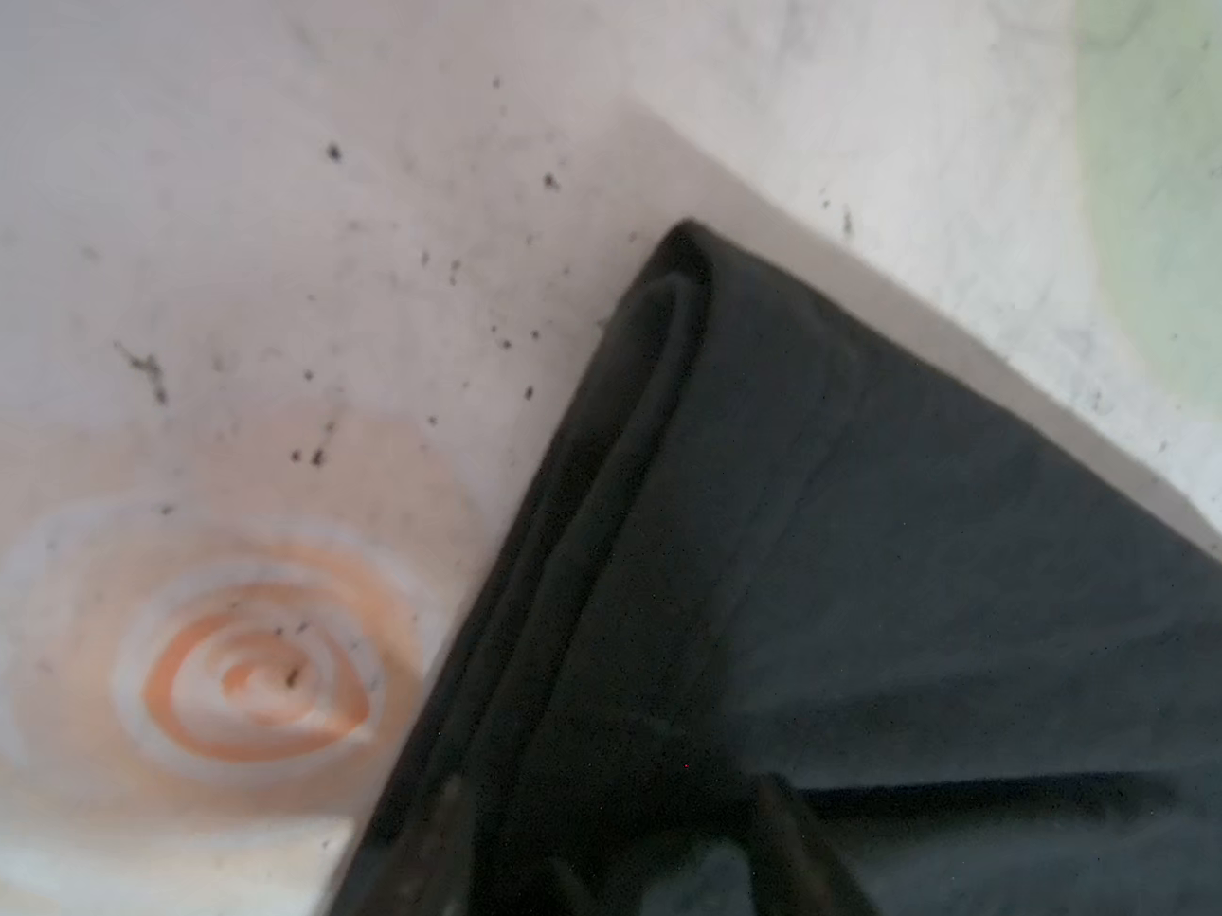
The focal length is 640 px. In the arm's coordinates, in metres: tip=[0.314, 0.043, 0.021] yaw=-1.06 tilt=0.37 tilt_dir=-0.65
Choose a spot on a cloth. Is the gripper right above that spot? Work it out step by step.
Cloth: pixel (816, 580)
Spot straight below the gripper: (595, 795)
Offset right in the image ≈ 0.036 m
Offset up in the image ≈ 0.029 m
Image right, in the arm's axes = (cos(yaw), sin(yaw)) = (cos(-1.06), sin(-1.06)) = (0.489, -0.872)
Image up, in the arm's axes = (-sin(yaw), cos(yaw)) = (0.872, 0.489)
Move = offset right × image right + offset up × image up = 0.036 × (0.489, -0.872) + 0.029 × (0.872, 0.489) = (0.043, -0.017) m
New position = tip + move = (0.314, 0.043) + (0.043, -0.017) = (0.357, 0.026) m
Distance to move = √(0.043² + (-0.017)²) = 0.046 m
Lined up (within 0.02 m)? 0.046 ≥ 0.02, so no
